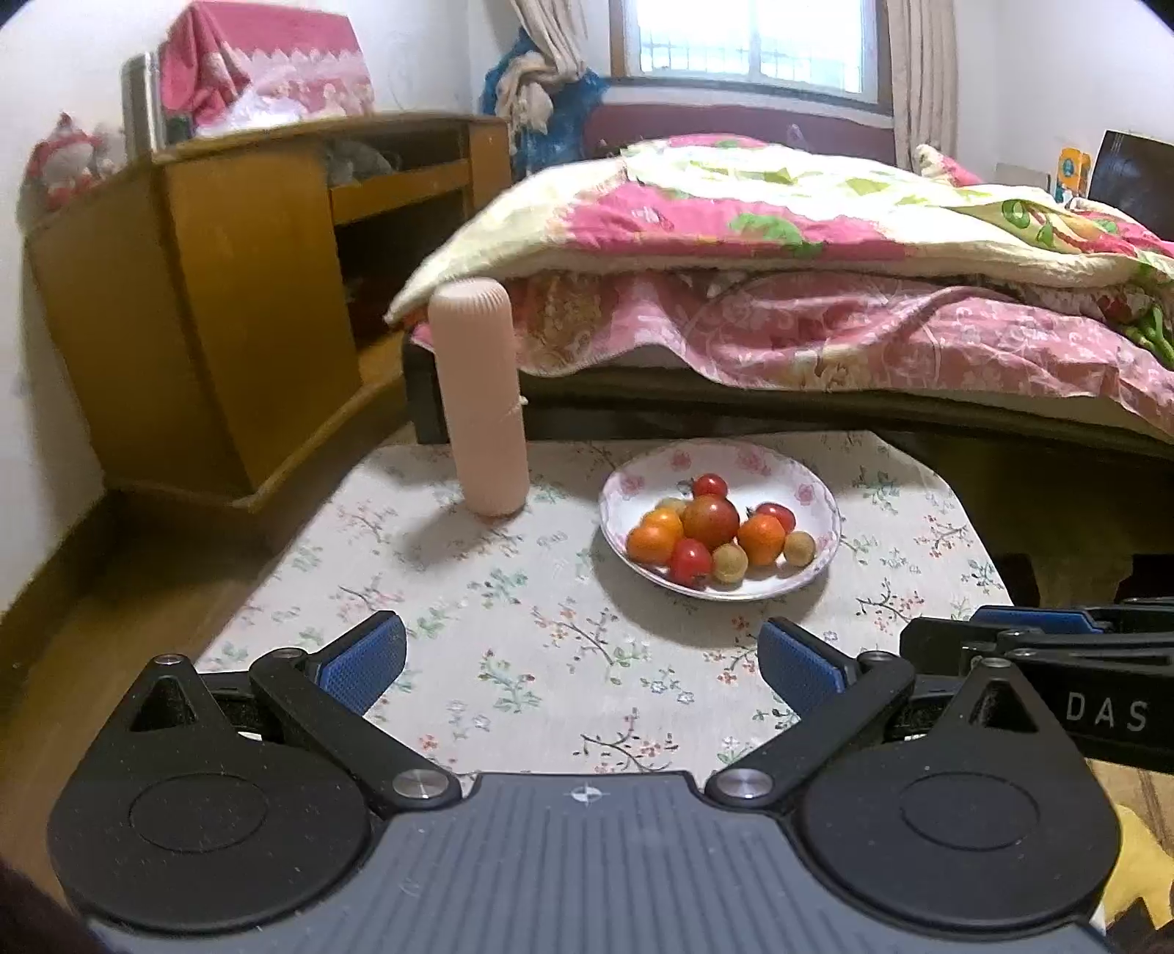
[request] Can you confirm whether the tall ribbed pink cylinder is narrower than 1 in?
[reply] no
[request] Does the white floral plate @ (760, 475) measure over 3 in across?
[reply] yes
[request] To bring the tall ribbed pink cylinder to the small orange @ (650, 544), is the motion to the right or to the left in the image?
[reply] right
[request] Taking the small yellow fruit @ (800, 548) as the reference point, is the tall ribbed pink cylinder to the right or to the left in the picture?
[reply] left
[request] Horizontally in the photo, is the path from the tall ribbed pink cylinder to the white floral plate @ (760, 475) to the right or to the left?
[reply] right
